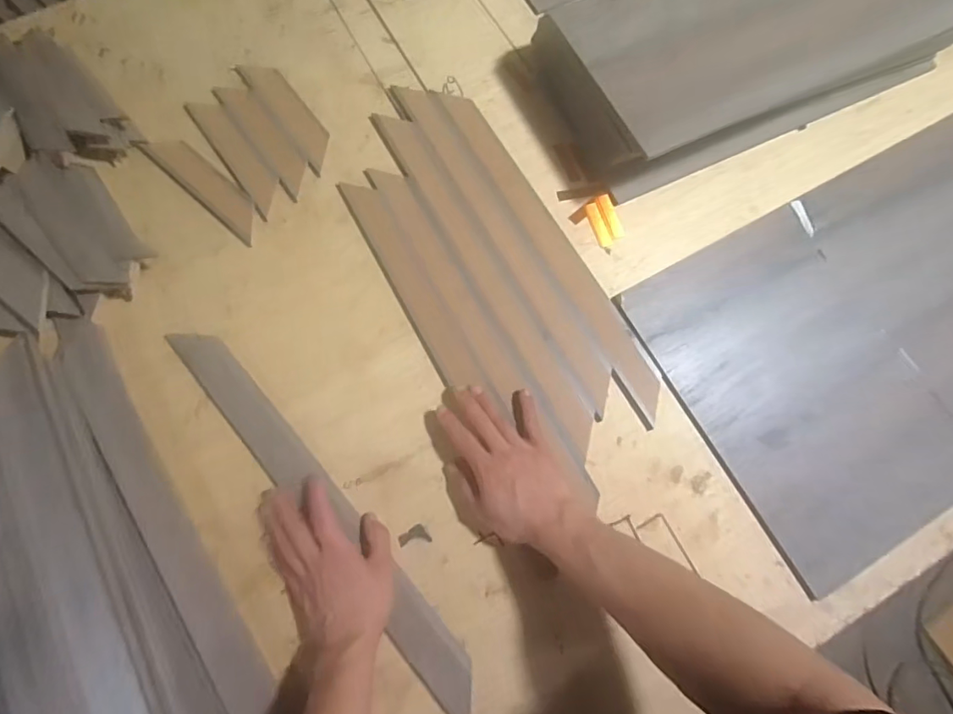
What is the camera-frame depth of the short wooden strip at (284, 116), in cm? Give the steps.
Opposite edges: (237, 67), (320, 173)
Actual size across the line of sight ≈ 18.7 cm
Apparent size = √((320 − 237)² + (173 − 67)²) = 135 px
Focal length ≈ 510 px
Depth = focal length × actual size / apparent size = 510 × 18.7 / 135 = 70.6 cm
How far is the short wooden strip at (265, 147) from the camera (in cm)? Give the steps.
Opposite edges: (216, 88), (298, 195)
Actual size across the line of sight ≈ 18.5 cm
Apparent size = √((298 − 216)² + (195 − 88)²) = 135 px
Depth = focal length × actual size / apparent size = 510 × 18.5 / 135 = 69.9 cm
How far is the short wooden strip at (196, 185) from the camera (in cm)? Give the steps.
Opposite edges: (139, 143), (252, 241)
Actual size across the line of sight ≈ 19.6 cm
Apparent size = √((252 − 139)² + (241 − 143)²) = 150 px
Depth = focal length × actual size / apparent size = 510 × 19.6 / 150 = 66.6 cm
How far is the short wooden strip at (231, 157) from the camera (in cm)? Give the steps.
Opposite edges: (190, 103), (269, 213)
Actual size across the line of sight ≈ 18.3 cm
Apparent size = √((269 − 190)² + (213 − 103)²) = 135 px
Depth = focal length × actual size / apparent size = 510 × 18.3 / 135 = 69.1 cm
